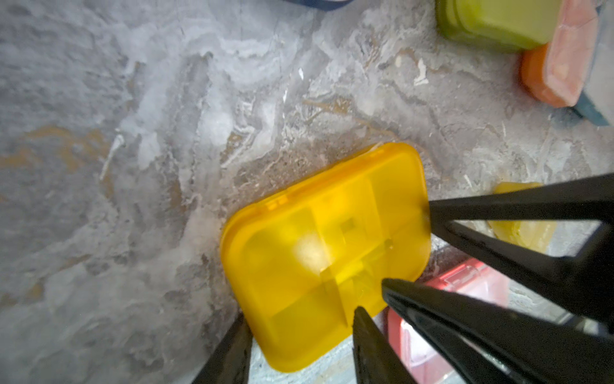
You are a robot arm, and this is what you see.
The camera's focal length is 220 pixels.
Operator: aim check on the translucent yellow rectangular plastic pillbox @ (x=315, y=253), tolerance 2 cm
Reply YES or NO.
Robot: NO
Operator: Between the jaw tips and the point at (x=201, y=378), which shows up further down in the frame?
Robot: the point at (x=201, y=378)
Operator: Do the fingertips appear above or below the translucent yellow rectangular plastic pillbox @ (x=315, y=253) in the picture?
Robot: below
